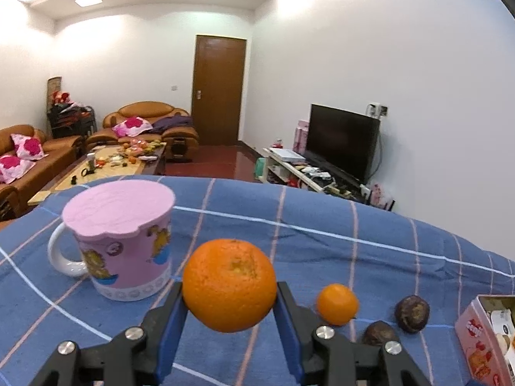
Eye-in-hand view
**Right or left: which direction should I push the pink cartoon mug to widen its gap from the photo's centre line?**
Left.

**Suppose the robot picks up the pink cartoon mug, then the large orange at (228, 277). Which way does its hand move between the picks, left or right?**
Right.

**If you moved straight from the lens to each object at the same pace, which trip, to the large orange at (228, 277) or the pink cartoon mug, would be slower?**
The pink cartoon mug.

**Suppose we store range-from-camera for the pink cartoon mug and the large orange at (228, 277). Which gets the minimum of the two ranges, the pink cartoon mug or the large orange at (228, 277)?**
The large orange.

